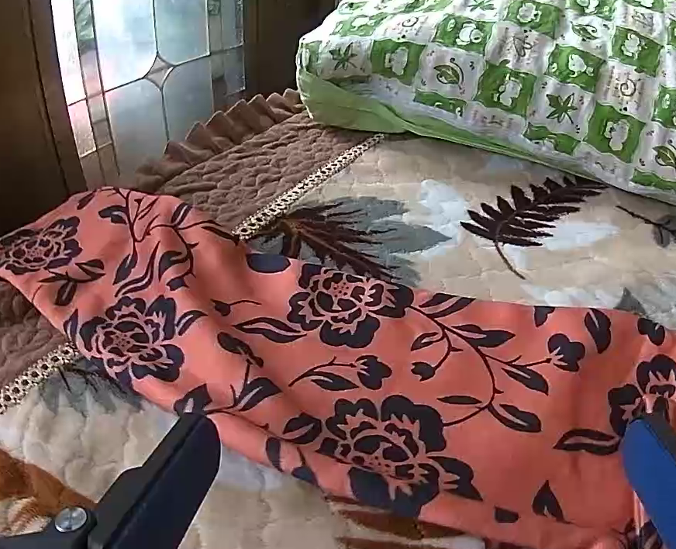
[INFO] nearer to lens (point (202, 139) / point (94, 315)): Point (94, 315)
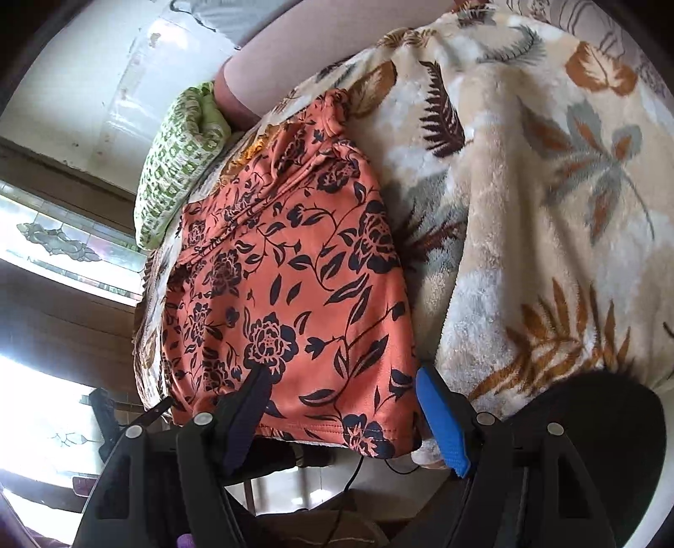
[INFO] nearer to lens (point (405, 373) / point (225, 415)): Point (225, 415)
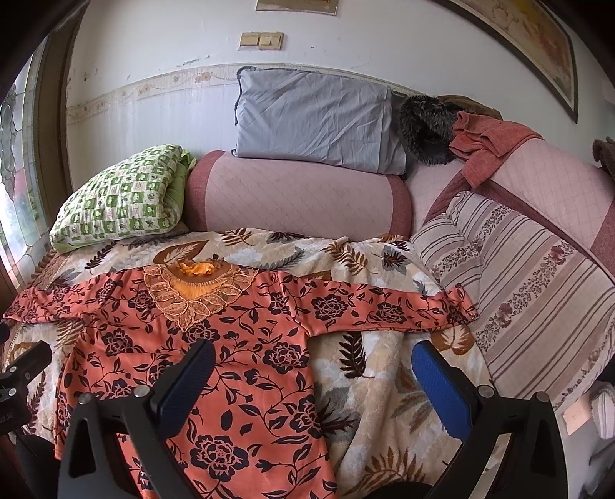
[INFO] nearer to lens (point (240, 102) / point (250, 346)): Point (250, 346)
